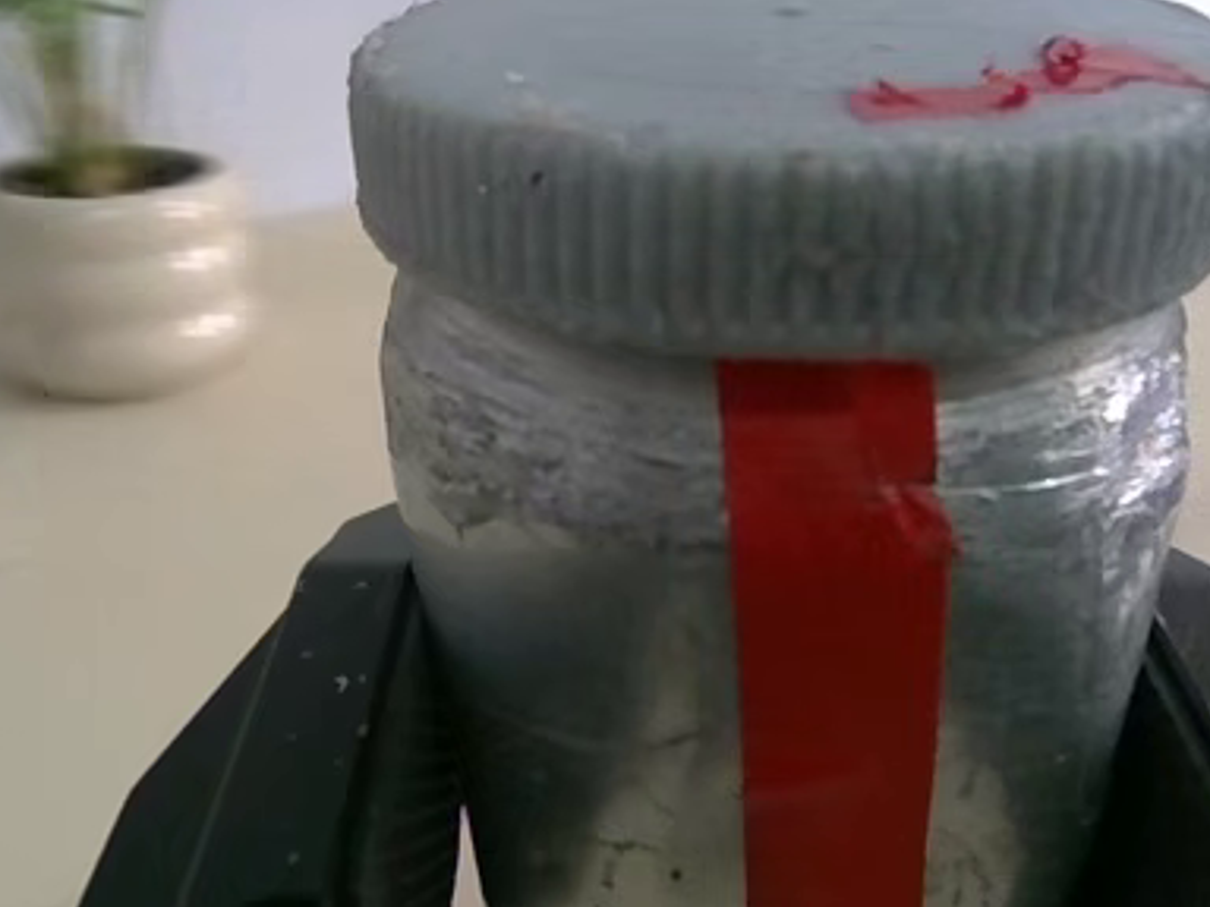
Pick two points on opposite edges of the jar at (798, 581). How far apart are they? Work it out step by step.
Physical size ≈ 4.1 cm
Edges: (420, 581), (1154, 581)
Apparent size = 1154 − 420 = 734 px
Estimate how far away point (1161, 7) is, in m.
0.074
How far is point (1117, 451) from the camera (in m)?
0.062
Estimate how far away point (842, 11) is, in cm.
7.3
